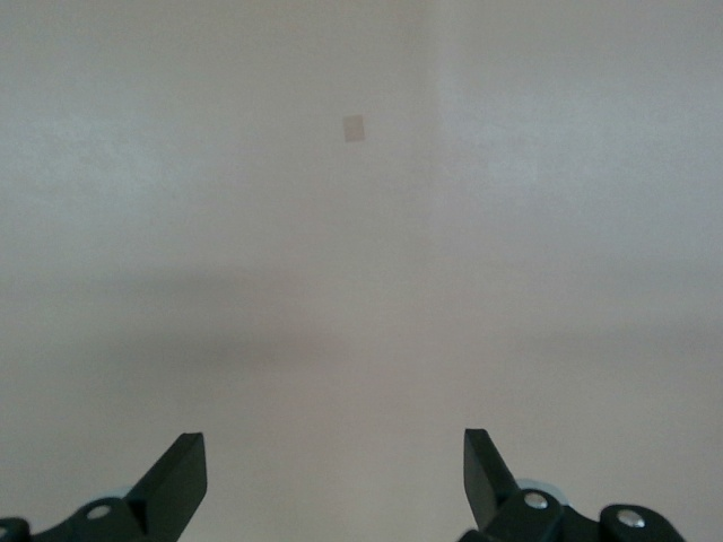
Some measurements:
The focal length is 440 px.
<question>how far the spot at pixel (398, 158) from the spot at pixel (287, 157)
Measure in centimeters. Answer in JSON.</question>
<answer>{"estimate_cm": 13.1}</answer>
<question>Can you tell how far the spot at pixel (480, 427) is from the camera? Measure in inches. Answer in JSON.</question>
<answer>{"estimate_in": 23.0}</answer>
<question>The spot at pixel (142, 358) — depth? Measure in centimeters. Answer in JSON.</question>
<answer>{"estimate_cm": 56.6}</answer>
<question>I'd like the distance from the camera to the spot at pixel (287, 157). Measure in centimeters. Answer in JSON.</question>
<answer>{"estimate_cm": 51.9}</answer>
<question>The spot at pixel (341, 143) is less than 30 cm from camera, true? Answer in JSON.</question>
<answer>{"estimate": false}</answer>
